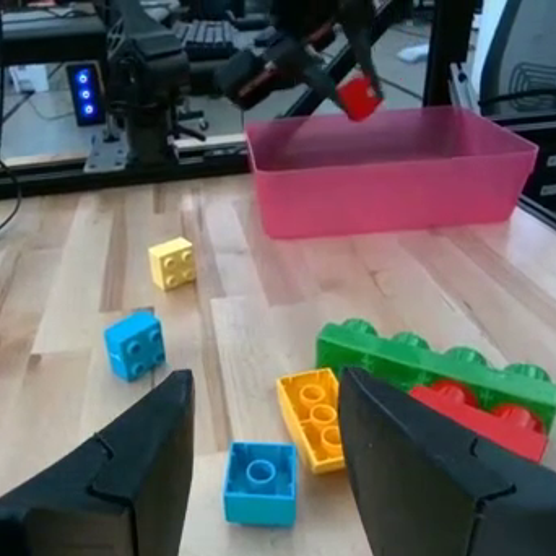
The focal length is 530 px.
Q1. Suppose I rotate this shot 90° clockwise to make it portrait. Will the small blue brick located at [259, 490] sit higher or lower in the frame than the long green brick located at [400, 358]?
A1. higher

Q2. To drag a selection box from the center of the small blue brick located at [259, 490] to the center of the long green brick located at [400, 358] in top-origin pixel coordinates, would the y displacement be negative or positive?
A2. negative

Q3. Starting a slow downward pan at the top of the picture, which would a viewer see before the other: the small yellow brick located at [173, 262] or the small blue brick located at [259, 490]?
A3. the small yellow brick

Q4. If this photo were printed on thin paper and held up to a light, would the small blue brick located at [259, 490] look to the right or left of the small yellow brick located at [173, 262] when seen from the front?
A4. right

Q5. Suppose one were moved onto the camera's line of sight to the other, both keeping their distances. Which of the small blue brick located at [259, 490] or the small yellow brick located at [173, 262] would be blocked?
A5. the small yellow brick

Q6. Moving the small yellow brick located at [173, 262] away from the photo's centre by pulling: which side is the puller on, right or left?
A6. left

